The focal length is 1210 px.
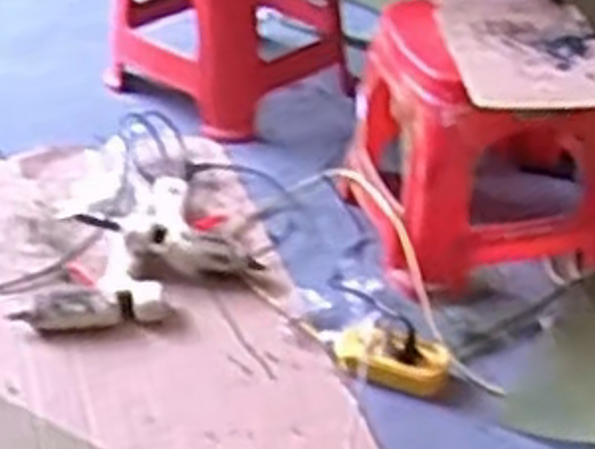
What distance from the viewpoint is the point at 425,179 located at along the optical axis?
4.623 feet

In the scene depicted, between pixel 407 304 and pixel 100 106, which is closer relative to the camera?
pixel 407 304

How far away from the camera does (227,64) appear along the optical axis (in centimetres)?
172.2

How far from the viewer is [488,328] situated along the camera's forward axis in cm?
137.2

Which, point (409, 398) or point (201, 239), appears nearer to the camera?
point (409, 398)

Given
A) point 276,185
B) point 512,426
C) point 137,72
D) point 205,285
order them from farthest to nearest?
point 137,72 → point 276,185 → point 205,285 → point 512,426

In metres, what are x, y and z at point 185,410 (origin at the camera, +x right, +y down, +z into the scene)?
(-0.120, 0.201, 1.320)

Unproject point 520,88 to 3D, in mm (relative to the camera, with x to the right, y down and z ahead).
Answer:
(244, -149, 1314)

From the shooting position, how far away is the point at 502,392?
1.33 metres

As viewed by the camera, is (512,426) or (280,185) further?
(280,185)

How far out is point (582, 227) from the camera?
1485 millimetres

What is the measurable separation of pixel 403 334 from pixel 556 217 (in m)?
0.30

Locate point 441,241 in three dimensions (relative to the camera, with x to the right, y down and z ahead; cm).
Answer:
(16.9, 2.0, 141.5)

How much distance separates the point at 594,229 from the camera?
57.98 inches

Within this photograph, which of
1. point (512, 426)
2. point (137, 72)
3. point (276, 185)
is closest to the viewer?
point (512, 426)

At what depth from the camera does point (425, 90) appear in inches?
54.92

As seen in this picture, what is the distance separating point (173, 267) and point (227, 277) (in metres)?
0.07

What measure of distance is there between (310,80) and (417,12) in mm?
406

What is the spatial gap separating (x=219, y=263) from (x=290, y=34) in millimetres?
553

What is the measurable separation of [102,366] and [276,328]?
0.20 metres

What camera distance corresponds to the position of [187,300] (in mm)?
1448

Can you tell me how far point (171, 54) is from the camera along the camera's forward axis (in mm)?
1792

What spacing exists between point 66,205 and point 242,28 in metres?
0.36
